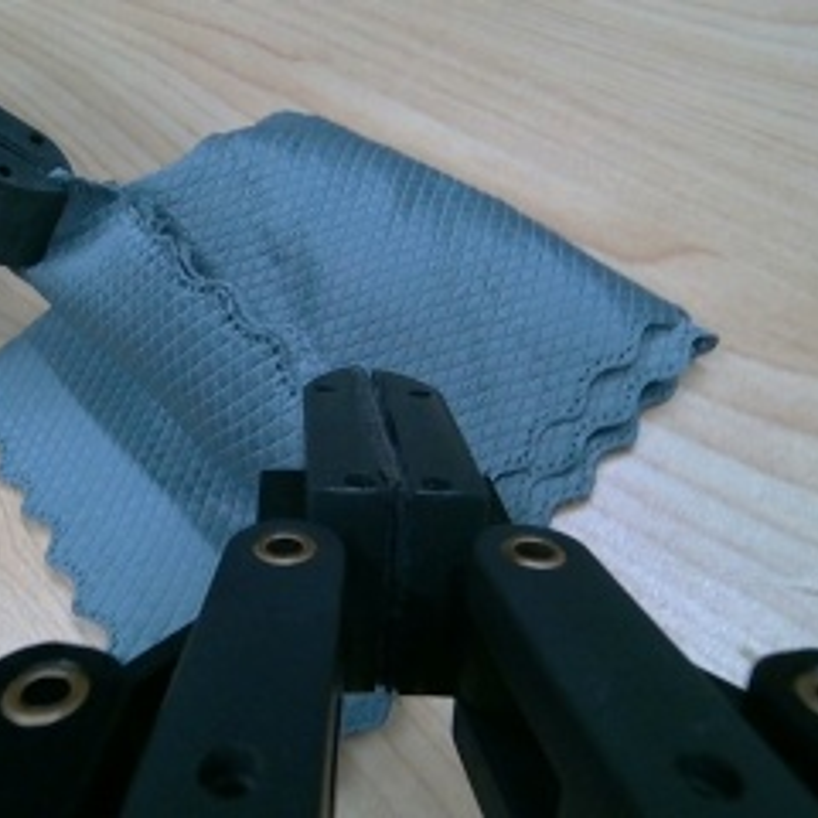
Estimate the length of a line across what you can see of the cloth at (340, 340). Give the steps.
Real size: about 13.1 cm
Opposite edges: (2, 451), (589, 259)
Size in pixels = sqrt((589 - 2)^2 + (451 - 259)^2) = 618 px
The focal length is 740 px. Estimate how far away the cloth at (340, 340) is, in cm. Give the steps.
Distance = focal length * real size / size in pixels = 740 * 13.1 / 618 = 15.7 cm
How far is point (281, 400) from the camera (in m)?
0.125
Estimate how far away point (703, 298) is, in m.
0.154
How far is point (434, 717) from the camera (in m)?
0.118
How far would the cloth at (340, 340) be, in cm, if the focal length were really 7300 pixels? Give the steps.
Distance = focal length * real size / size in pixels = 7300 * 13.1 / 618 = 154.7 cm
